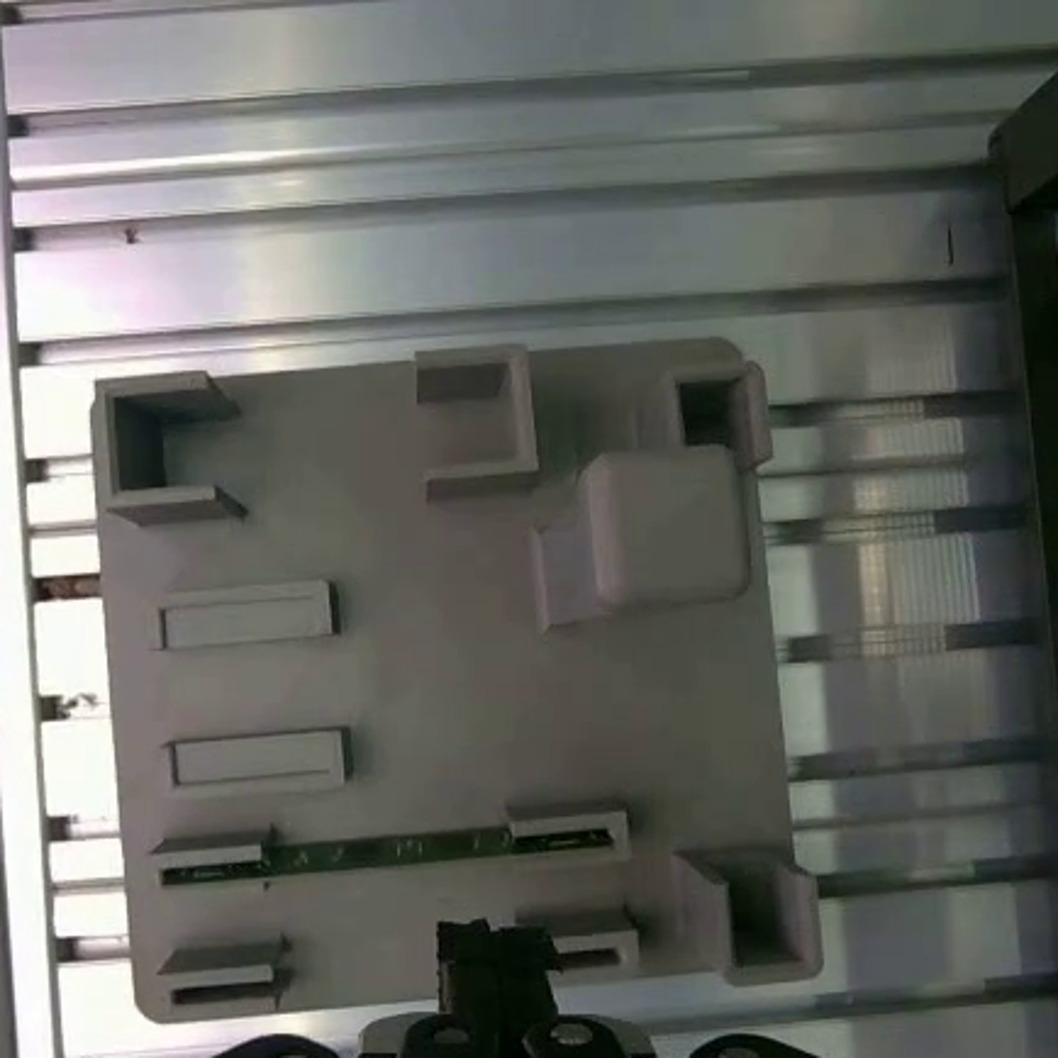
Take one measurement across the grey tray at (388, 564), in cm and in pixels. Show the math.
Actual span ~ 21.7 cm
Edges: (112, 703), (776, 654)
Span in the image = sqrt((776 - 112)**2 + (703 - 654)**2) = 666 px
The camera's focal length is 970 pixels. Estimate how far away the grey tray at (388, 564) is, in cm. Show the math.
Distance from the camera = focal length * actual span / span in the image = 970 * 21.7 / 666 = 31.6 cm
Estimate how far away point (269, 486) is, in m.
0.315
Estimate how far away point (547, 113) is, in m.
0.330
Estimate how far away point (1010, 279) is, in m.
0.313
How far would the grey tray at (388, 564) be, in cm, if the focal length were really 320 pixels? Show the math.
Distance from the camera = focal length * actual span / span in the image = 320 * 21.7 / 666 = 10.4 cm
